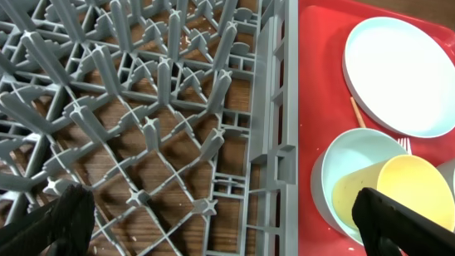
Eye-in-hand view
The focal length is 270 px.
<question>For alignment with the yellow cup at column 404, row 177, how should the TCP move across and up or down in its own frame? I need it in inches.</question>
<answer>The sideways and vertical offset from the gripper's axis to the yellow cup at column 404, row 177 is 6.4 inches right and 3.6 inches down.</answer>
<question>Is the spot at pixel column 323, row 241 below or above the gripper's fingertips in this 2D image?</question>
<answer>The spot at pixel column 323, row 241 appears below the gripper's fingertips in the 2D image.</answer>
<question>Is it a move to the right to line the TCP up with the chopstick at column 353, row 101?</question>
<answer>yes</answer>
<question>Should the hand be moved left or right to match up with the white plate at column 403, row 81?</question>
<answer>Right, as far as I can tell.</answer>
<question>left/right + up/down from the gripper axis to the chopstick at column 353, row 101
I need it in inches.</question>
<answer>The in-plane displacement from the gripper axis to the chopstick at column 353, row 101 amounts to 6.6 inches right and 3.0 inches down.</answer>
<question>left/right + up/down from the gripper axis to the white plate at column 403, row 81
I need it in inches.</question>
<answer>The gripper should go 10.0 inches right and 2.5 inches down.</answer>
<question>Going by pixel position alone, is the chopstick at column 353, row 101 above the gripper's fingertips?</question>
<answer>Yes.</answer>
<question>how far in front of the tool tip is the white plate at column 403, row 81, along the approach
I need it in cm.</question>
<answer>Looks like 29.1 centimetres.</answer>
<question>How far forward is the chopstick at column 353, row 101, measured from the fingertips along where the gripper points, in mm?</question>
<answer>249 millimetres ahead.</answer>
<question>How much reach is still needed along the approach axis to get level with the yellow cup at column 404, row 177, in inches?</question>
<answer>Roughly 4.6 inches ahead of the tips.</answer>
